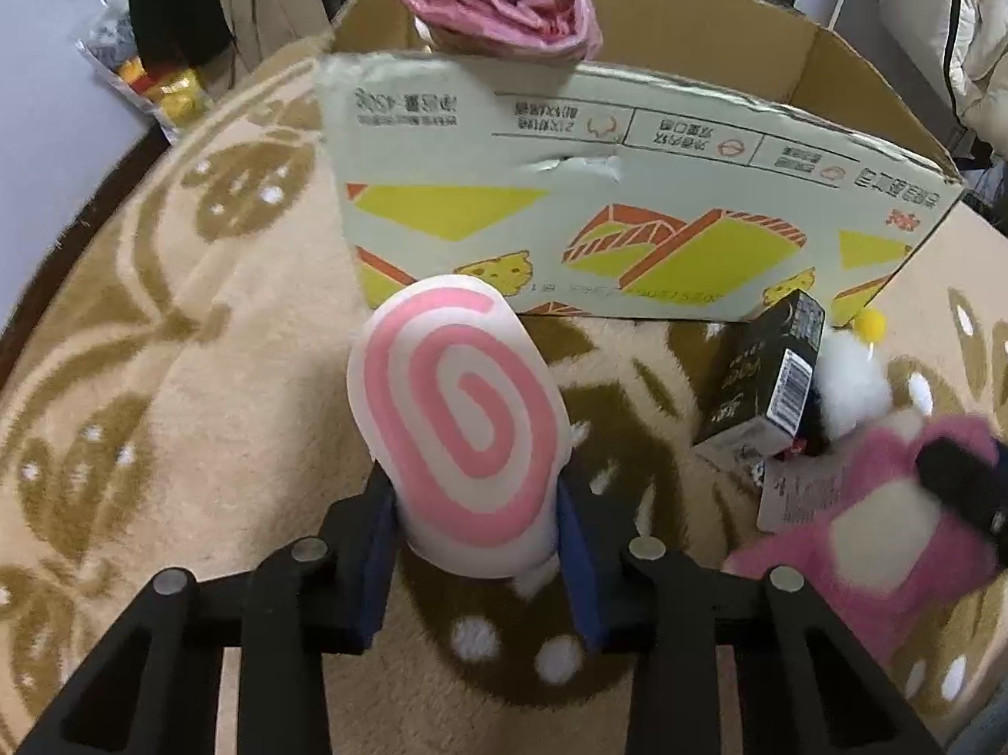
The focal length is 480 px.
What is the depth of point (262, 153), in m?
0.271
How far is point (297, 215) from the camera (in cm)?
23.0
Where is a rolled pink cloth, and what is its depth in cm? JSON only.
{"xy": [495, 9], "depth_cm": 8.1}
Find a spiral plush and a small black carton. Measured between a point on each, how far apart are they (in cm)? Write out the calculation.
Spiral plush: pixel (464, 428), depth ≈ 10.9 cm
Small black carton: pixel (768, 389), depth ≈ 13.8 cm
Difference in the image plane ≈ 10.1 cm
Depth difference = 13.8 − 10.9 = 2.9 cm
Total distance = √(difference in the image plane² + depth difference²) = √(10.1² + 2.9²) = 10.5 cm
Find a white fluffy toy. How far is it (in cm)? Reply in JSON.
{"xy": [853, 389], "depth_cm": 14.2}
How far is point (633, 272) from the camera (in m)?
0.167
